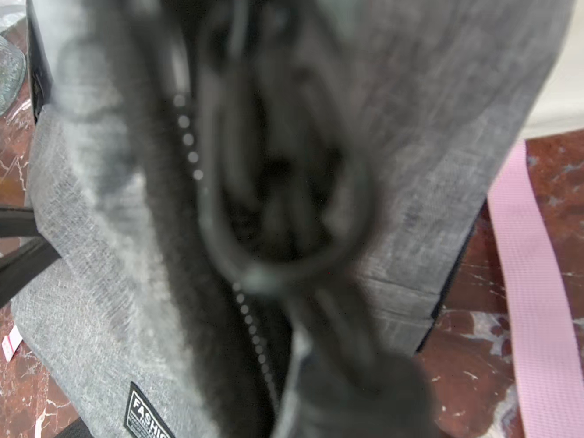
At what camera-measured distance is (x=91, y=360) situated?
0.16 meters

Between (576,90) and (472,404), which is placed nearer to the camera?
(576,90)

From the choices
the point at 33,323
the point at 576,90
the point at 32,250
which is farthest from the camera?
the point at 33,323

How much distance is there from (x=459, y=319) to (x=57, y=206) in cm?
22.9

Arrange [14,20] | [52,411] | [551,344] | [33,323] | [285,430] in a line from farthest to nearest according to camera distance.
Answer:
[14,20] > [52,411] > [33,323] > [551,344] > [285,430]

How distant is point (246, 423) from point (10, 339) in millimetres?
406

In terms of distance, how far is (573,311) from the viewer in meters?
0.17

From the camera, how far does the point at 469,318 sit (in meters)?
0.18

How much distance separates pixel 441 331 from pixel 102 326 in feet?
0.64

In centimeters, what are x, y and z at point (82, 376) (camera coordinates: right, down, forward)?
(-13.3, 9.3, 16.6)

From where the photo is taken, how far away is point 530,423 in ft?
0.52

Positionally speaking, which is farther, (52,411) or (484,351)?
(52,411)

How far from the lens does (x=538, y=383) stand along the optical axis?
0.16m

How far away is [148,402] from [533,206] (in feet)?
0.74

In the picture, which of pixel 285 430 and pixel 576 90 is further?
pixel 576 90

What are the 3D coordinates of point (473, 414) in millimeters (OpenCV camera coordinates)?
(93, 95, 167)

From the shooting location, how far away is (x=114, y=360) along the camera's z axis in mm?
152

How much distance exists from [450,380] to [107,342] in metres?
0.19

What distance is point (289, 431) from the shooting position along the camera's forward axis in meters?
0.07

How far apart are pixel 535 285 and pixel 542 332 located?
0.070ft

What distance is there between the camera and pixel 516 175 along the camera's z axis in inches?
7.37

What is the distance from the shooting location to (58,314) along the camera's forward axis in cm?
17.6

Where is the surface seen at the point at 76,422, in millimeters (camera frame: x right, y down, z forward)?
(-200, 177, 240)
